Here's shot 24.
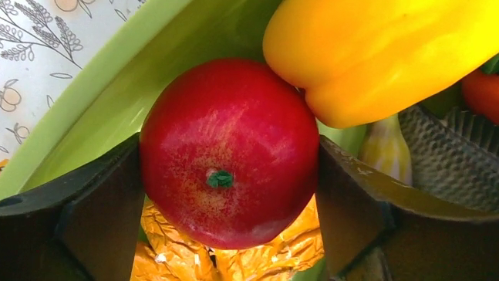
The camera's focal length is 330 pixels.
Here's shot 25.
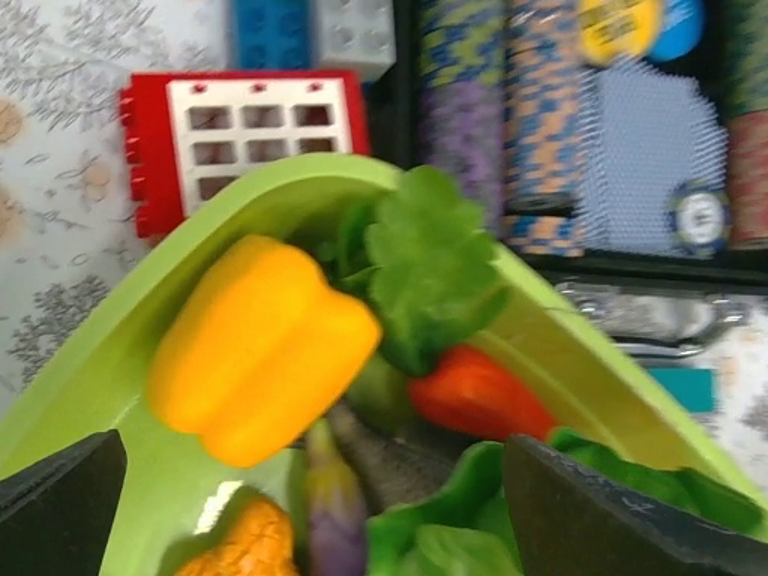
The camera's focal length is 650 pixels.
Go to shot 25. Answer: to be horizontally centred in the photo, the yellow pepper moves right.
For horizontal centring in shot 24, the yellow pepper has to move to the left.
